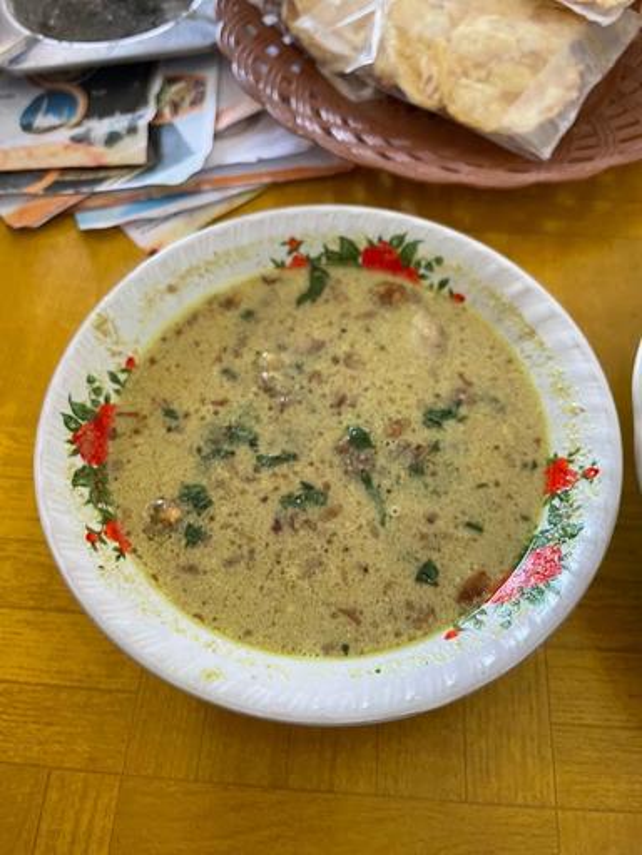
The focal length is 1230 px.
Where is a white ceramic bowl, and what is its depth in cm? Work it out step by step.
Pixel: (377, 672)
Edges: (35, 481), (617, 486)
Apparent span = sqrt((617 - 35)**2 + (486 - 481)**2) = 582 px
Actual span ~ 17.9 cm
Depth = focal length * actual span / apparent span = 1230 * 17.9 / 582 = 37.8 cm
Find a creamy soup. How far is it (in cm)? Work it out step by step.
Pixel: (330, 461)
Edges: (109, 471), (544, 455)
Apparent span = sqrt((544 - 109)**2 + (471 - 455)**2) = 435 px
Actual span ~ 14.4 cm
Depth = focal length * actual span / apparent span = 1230 * 14.4 / 435 = 40.7 cm
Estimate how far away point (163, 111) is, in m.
0.522
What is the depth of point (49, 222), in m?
0.495
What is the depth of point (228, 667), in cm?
36.0
